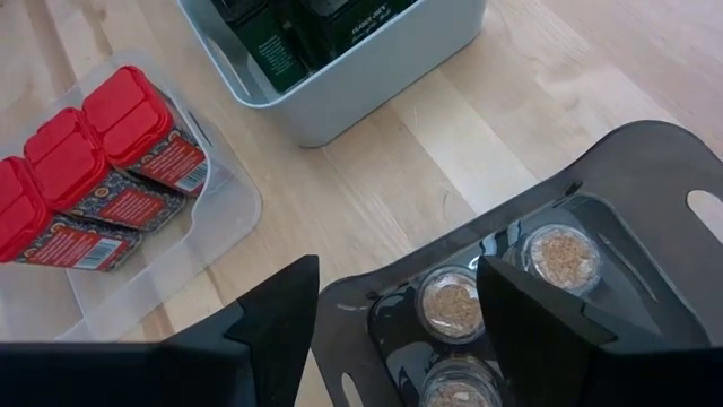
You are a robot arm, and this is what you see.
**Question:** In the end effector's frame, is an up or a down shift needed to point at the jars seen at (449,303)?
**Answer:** down

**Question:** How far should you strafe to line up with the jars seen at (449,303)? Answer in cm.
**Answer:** 3.6 cm right

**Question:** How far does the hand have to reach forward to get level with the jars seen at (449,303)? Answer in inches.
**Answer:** 2.9 in

